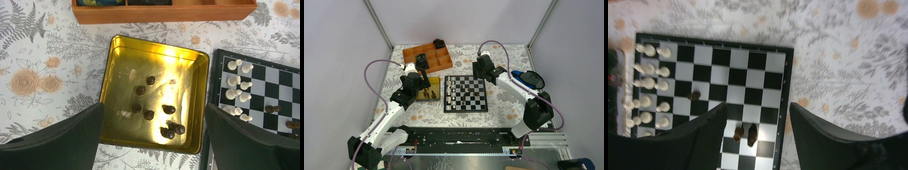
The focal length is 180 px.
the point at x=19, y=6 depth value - 13.0 inches.
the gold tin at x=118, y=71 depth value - 12.8 inches.
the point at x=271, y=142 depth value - 2.7 inches.
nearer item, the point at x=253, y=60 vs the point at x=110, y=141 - The point at x=110, y=141.
